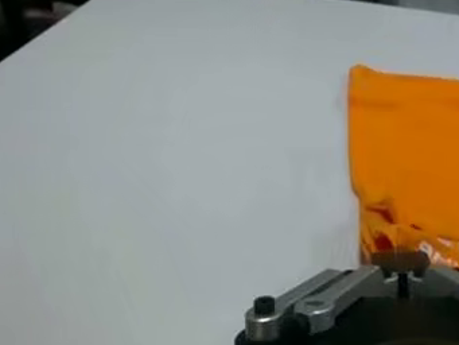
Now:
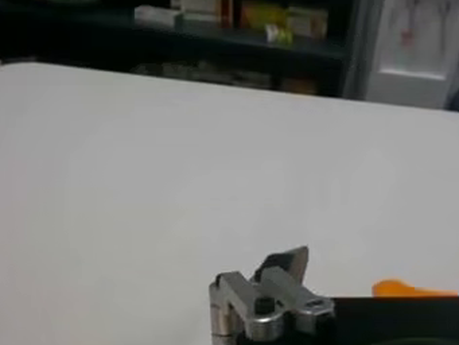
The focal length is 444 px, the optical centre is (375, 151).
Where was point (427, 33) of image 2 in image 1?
out of view
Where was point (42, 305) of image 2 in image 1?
[184, 68]
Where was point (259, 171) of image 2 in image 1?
[293, 31]
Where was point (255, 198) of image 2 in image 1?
[290, 41]
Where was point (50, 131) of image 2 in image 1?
[168, 6]
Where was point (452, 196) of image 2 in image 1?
[417, 51]
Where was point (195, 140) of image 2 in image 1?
[254, 15]
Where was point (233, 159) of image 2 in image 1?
[277, 25]
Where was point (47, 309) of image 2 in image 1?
[186, 70]
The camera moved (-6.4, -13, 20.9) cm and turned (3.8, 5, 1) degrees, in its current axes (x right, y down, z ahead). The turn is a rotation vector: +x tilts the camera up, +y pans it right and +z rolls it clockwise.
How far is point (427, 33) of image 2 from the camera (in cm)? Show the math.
Same point in image 1: out of view, so can't triangulate
Depth by eye ≈ 148.7 cm
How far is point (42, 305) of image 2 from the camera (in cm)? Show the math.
Same point in image 1: (184, 68)
Lens distortion: too large to triangulate
Depth by eye ≈ 22.4 cm
